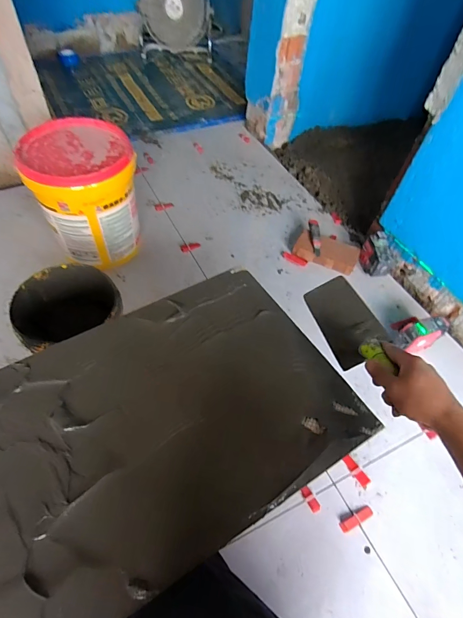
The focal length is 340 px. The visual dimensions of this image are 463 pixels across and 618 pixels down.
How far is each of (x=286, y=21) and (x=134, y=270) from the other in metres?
1.100

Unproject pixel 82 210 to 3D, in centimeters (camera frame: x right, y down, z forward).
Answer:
(-42.2, -27.0, 96.6)

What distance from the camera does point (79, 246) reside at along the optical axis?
3.581 ft

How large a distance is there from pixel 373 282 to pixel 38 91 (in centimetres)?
135.8

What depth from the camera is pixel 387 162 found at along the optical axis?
169.5 centimetres

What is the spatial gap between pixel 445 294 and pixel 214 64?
205.4 cm

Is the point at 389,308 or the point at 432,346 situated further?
the point at 389,308

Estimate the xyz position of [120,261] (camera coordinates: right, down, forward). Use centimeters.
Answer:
(-39.2, -15.7, 119.3)

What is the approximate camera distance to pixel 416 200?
1.101 meters

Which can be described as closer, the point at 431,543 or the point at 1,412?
the point at 1,412

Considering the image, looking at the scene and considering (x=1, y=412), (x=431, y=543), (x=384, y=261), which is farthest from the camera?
(x=384, y=261)

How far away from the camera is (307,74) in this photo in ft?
5.542

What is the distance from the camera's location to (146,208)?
1.376 metres

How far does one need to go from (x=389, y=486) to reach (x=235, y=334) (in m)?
0.588

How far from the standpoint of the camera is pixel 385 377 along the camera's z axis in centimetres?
48.6

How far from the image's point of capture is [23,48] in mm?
1158

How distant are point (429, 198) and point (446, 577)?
39.09 inches

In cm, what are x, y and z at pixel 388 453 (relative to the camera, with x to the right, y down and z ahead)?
(40.7, 37.9, 85.6)

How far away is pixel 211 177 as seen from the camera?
1582 millimetres

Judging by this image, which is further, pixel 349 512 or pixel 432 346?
pixel 432 346

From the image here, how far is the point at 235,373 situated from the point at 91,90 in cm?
210.0

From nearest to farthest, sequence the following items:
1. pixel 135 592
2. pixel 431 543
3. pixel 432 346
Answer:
1. pixel 135 592
2. pixel 431 543
3. pixel 432 346

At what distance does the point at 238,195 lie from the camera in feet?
4.898
